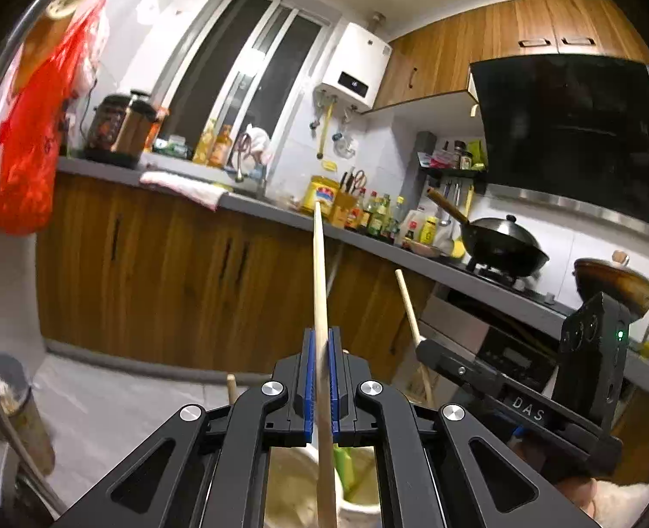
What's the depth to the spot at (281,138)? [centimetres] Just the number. 144.8
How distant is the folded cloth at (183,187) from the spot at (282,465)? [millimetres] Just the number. 799
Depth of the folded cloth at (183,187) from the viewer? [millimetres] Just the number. 716
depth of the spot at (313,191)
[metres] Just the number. 1.362
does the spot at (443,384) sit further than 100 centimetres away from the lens no
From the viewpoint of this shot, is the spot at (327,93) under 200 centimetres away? yes
